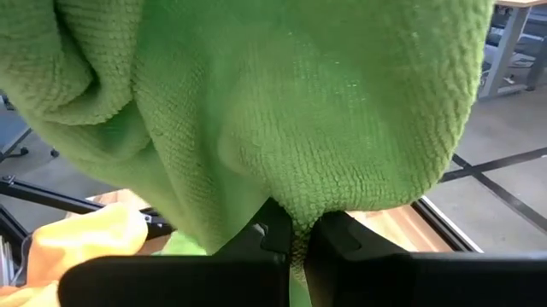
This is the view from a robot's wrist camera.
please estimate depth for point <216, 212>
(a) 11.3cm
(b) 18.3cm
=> a
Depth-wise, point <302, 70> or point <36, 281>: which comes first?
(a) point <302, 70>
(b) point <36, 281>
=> a
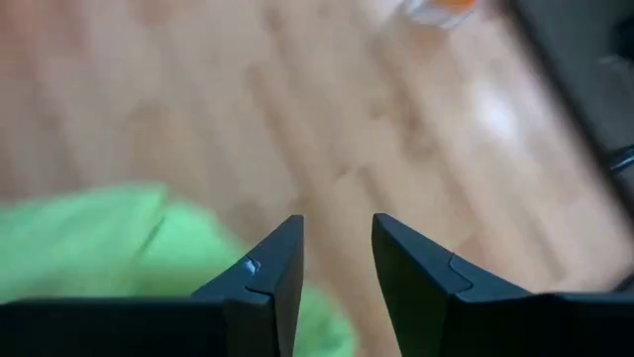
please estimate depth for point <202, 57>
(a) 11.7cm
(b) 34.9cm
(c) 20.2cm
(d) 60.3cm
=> b
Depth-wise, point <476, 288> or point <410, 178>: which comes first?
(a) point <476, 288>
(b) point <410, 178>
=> a
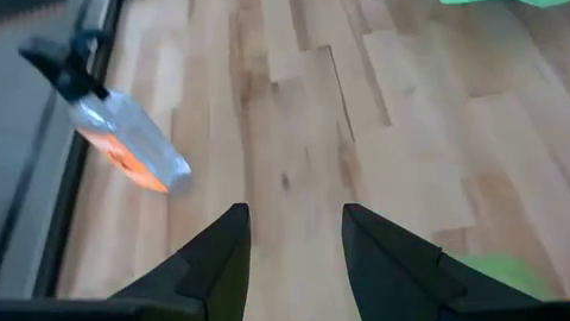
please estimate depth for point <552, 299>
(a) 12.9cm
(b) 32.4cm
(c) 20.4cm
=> b
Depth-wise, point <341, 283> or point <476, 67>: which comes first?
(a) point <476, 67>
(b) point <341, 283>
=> b
